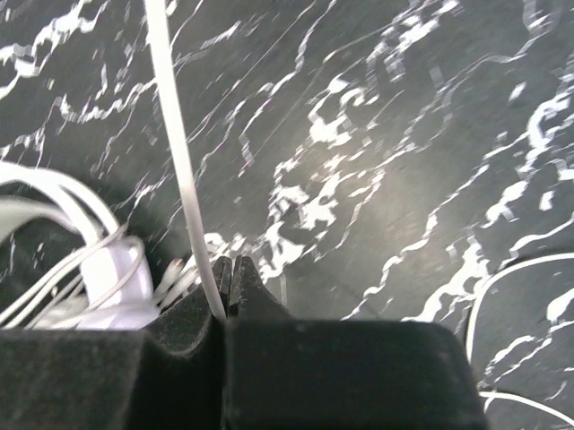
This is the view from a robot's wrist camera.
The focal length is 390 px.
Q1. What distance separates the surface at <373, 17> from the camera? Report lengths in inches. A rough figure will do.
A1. Approx. 10 in

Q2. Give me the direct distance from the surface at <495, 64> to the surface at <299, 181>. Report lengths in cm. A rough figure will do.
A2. Approx. 14 cm

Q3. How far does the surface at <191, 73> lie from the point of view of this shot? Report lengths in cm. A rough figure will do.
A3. Approx. 26 cm

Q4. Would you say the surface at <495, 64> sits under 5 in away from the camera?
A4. Nope

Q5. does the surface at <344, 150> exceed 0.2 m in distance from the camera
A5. Yep

